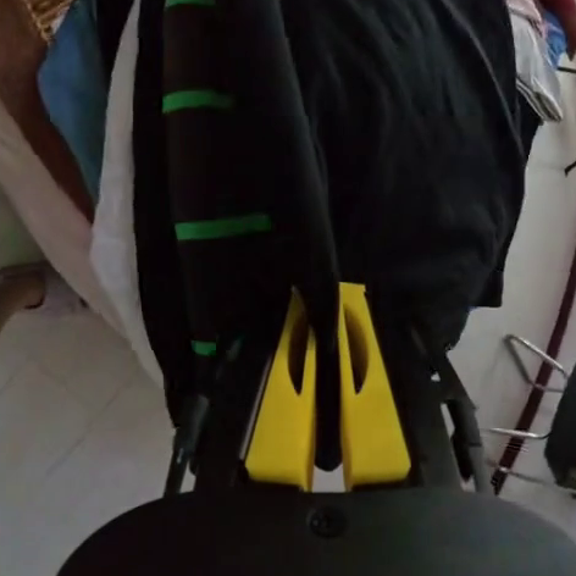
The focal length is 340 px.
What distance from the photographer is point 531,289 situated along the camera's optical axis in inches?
63.12

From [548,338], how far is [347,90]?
2.297 metres

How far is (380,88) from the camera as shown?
160 mm

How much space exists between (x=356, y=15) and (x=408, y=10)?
0.042 m

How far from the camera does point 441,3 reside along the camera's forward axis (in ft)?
0.529

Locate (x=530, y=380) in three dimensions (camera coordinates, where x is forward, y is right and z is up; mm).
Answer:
(1677, 1396, -582)

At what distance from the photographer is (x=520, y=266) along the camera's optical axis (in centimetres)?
153.2

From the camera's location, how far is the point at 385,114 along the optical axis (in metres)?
0.164

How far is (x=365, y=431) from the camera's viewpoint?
0.223 feet

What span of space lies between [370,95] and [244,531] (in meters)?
0.187

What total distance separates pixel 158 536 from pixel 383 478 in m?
0.042

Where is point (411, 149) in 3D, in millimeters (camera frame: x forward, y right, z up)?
(178, 71, 79)

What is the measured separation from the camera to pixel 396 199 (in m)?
0.183

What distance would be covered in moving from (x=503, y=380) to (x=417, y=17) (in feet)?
5.957

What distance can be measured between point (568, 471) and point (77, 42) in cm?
173.7

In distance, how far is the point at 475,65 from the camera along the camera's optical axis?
0.182 metres

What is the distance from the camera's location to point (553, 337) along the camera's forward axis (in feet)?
5.788

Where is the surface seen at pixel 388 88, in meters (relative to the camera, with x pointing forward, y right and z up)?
(0.162, 0.053, 0.108)
